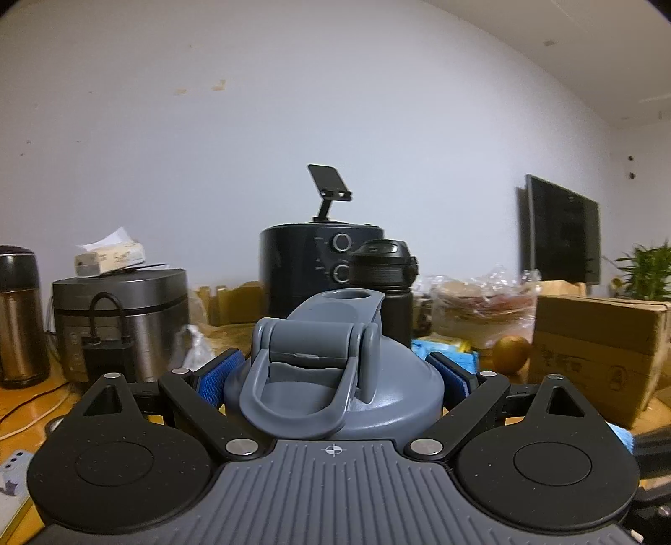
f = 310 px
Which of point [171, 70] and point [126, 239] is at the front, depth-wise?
point [126, 239]

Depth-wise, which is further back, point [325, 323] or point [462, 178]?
point [462, 178]

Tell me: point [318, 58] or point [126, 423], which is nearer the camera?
point [126, 423]

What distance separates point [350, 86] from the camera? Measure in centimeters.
about 100.8 centimetres

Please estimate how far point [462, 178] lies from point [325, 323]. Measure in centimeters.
about 130.5 centimetres

